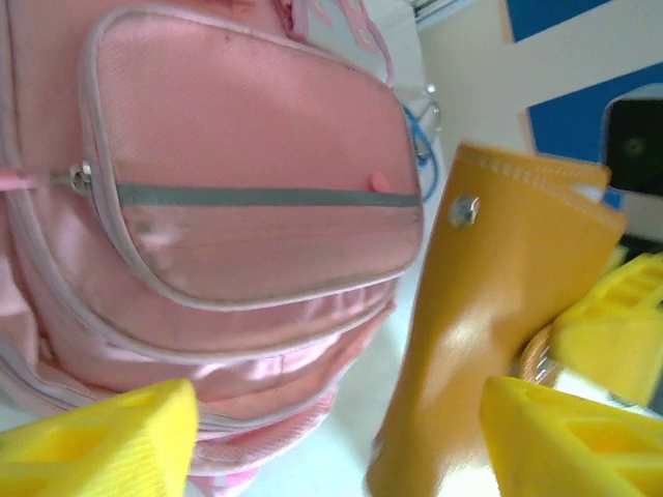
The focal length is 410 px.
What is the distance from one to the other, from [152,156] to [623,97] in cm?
20.4

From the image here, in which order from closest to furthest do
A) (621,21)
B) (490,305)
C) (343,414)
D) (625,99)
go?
1. (490,305)
2. (625,99)
3. (343,414)
4. (621,21)

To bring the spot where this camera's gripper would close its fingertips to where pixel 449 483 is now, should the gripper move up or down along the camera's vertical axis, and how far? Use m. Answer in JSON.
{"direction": "down", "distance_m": 0.035}

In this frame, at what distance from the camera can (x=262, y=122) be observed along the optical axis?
0.22m

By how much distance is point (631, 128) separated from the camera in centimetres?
17.2

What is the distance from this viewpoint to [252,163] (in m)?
0.21

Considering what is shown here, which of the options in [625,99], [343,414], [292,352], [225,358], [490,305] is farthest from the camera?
[343,414]

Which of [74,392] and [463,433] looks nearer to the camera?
[463,433]

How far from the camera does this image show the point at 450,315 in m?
0.10

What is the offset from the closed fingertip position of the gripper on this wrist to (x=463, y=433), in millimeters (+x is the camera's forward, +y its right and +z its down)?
(25, 37, 19)

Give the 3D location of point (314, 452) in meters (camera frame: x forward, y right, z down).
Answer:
(0.374, -0.016, 0.190)

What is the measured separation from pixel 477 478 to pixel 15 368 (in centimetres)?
19.3

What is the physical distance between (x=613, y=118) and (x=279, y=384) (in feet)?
0.77

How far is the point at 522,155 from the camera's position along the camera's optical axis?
0.10 metres

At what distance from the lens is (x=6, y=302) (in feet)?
0.57

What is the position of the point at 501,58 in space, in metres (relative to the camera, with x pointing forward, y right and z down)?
(0.696, 0.293, -0.327)

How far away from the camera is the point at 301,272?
0.22 m

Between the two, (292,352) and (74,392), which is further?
(292,352)

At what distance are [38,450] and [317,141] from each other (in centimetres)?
21.1

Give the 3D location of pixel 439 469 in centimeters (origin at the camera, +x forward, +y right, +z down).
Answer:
(11.6, 3.1, 6.4)

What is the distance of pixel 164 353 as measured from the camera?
0.637 feet

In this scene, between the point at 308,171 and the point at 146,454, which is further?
the point at 308,171

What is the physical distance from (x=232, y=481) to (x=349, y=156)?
23.7 centimetres

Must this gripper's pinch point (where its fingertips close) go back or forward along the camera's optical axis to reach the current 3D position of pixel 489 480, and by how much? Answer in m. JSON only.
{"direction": "forward", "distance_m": 0.036}

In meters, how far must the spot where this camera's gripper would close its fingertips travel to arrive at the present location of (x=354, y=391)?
0.36

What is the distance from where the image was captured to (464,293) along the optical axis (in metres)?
0.10

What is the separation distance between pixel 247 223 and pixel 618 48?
2.220 feet
